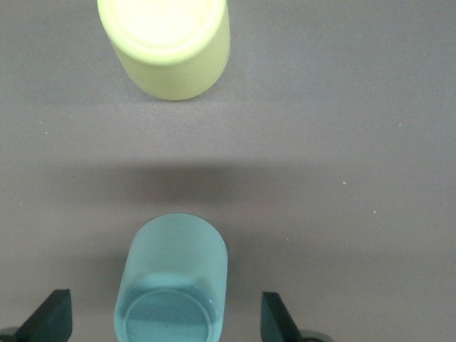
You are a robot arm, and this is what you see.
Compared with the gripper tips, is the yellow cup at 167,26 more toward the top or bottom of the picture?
top
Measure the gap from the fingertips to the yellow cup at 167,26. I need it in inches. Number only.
5.1
